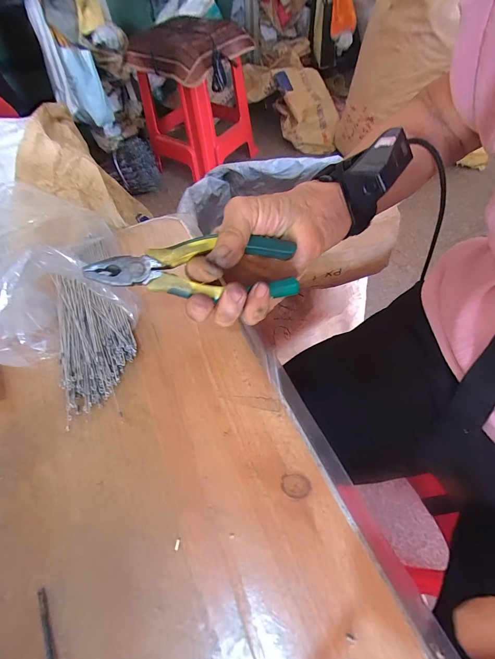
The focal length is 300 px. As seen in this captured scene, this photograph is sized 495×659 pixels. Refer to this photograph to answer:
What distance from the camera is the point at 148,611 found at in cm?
18.9

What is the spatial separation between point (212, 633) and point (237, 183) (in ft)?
2.246

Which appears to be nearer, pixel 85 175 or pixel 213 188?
pixel 85 175

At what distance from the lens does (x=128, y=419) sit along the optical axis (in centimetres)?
25.3

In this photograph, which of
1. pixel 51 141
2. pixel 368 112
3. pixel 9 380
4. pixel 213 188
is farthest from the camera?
pixel 368 112

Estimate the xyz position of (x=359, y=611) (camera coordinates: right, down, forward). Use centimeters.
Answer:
(6.7, 17.0, 18.4)

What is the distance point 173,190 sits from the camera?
1.514 m

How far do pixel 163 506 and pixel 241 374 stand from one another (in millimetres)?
115

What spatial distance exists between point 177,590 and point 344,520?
4.62 inches

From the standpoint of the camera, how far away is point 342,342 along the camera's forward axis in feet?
1.345

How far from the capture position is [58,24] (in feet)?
4.012

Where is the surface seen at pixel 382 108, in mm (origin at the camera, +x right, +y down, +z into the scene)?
(523, -859, 1181)

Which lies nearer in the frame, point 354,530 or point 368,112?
point 354,530

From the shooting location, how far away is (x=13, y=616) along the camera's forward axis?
192mm

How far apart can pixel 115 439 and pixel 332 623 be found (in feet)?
0.624

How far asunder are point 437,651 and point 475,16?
408 millimetres

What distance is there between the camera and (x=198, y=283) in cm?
22.7

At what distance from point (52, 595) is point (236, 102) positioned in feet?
7.358

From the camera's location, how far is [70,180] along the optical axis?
354 millimetres

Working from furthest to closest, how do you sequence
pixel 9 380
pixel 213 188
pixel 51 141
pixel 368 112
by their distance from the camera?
pixel 368 112 > pixel 213 188 > pixel 51 141 > pixel 9 380

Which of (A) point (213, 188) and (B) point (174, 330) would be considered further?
(A) point (213, 188)

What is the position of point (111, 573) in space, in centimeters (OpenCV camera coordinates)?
(-9.0, 16.1, 20.0)

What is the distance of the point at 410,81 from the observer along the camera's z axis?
107.8 centimetres
